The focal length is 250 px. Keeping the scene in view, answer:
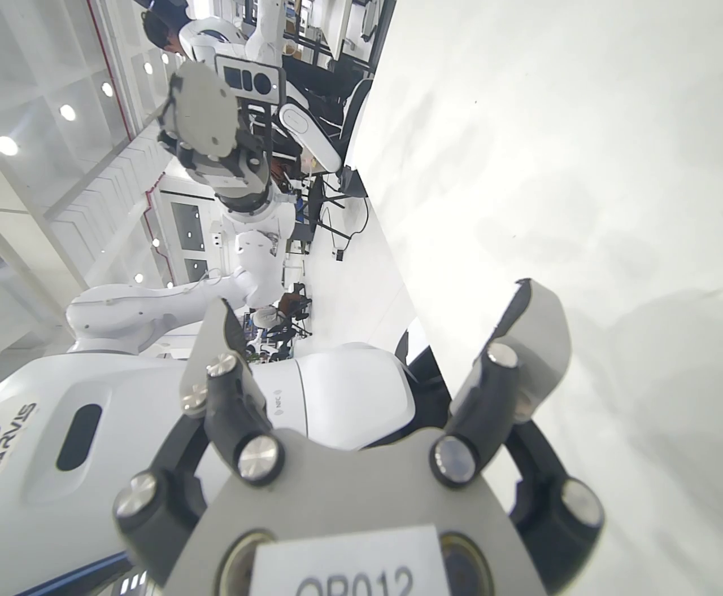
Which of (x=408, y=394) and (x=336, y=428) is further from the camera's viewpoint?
(x=408, y=394)

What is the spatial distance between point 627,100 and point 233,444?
22.6 cm

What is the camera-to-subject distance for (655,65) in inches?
4.78

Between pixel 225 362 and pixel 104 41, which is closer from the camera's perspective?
pixel 225 362

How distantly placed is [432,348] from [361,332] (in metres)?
1.816

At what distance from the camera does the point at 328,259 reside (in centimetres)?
303.5

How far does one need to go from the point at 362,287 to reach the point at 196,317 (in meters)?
1.548

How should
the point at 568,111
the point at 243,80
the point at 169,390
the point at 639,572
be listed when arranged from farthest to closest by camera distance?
the point at 169,390 > the point at 243,80 > the point at 568,111 > the point at 639,572

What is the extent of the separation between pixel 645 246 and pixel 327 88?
202.7cm

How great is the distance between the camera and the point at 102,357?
36.5cm

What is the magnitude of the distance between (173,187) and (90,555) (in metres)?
5.278

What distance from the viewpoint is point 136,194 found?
3738 mm

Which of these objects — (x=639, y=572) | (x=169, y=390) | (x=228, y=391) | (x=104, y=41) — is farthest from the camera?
(x=104, y=41)

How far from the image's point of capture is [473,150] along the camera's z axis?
9.25 inches

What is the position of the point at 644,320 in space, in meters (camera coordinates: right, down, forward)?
(0.129, 0.019, 0.122)

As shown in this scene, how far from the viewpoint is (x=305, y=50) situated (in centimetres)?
186.3

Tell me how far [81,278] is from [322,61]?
364.8 cm

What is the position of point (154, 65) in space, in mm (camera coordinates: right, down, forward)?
(-3458, -3326, 3874)

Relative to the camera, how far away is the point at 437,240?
28.6 centimetres

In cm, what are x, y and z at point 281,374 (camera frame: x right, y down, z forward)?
(-16.8, 16.3, 43.4)

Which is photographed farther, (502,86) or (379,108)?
(379,108)

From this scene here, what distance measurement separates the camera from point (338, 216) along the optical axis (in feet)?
9.088

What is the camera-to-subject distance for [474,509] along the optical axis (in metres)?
0.052
